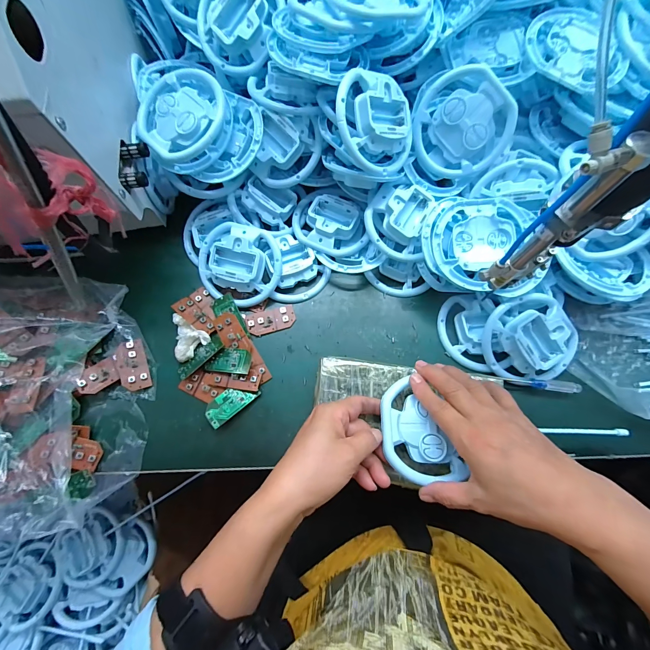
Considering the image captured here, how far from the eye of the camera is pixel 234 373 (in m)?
0.359

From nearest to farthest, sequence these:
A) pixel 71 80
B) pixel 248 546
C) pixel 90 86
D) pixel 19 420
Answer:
pixel 248 546 → pixel 71 80 → pixel 90 86 → pixel 19 420

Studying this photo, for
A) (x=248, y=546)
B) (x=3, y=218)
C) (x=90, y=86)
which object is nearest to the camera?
(x=3, y=218)

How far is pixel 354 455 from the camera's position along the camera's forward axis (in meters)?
0.260

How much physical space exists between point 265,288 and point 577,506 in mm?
343

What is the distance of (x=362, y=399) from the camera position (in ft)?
1.010

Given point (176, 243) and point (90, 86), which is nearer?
point (90, 86)

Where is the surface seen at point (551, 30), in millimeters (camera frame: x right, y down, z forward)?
(236, -307, 326)

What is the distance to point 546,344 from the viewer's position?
1.135 ft

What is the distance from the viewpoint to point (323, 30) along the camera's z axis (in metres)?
0.313

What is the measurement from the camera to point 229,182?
1.275ft

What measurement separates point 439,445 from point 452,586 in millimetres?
121

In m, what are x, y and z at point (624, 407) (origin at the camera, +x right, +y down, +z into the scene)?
(0.334, 0.092, 0.348)

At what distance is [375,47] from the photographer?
0.346m

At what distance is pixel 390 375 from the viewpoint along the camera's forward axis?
34.9cm

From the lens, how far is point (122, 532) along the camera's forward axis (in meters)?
0.473

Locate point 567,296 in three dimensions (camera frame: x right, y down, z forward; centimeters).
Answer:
(29.2, -3.4, 37.6)

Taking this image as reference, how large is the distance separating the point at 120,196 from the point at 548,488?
1.480 ft

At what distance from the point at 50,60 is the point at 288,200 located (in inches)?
9.28

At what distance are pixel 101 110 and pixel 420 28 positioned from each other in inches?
13.49

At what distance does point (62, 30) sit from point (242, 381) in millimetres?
353

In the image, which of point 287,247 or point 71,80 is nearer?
point 71,80
